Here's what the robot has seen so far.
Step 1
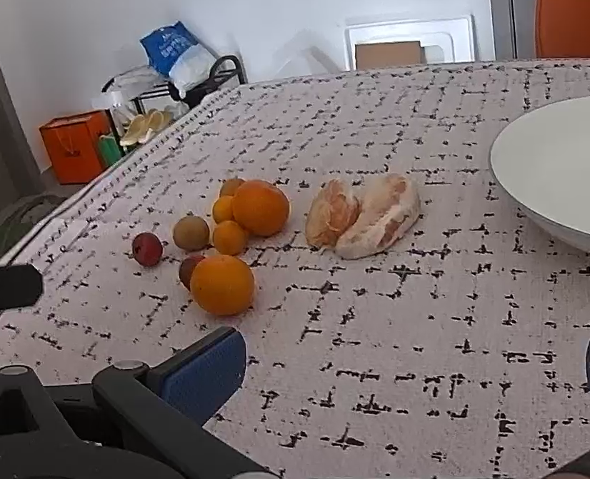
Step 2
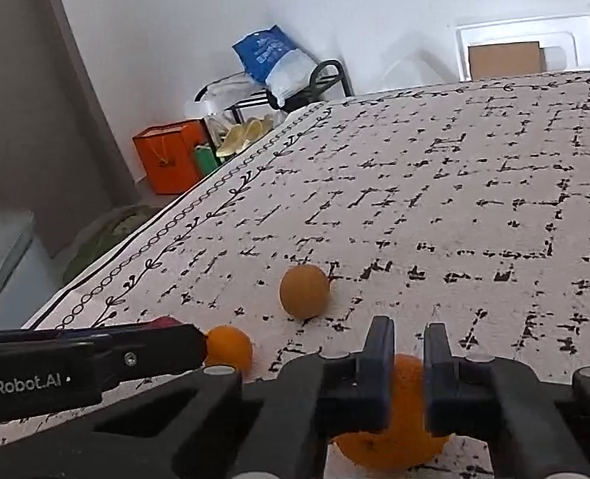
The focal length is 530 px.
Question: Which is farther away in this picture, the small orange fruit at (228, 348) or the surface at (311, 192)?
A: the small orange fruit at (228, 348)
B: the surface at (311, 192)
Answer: B

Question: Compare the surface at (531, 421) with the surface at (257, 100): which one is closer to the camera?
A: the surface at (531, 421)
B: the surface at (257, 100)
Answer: A

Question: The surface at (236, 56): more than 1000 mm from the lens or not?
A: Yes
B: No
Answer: A

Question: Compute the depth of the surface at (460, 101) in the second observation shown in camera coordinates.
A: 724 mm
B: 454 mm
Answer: B

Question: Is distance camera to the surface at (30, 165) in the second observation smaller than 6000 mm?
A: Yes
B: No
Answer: A

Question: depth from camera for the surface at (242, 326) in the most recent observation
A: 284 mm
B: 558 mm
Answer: A

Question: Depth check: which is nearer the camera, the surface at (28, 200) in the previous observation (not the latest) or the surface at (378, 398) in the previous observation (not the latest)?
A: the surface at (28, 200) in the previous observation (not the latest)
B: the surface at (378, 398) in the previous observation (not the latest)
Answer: B

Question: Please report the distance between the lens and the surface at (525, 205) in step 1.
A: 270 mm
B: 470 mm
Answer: A

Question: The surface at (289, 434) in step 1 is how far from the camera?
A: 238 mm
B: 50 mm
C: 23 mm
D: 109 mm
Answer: A

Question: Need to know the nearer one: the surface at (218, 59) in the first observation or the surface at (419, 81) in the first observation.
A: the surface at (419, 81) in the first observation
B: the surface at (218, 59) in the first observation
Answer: A

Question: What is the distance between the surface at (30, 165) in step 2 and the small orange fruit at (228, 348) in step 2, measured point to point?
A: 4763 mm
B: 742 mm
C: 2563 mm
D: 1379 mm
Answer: C

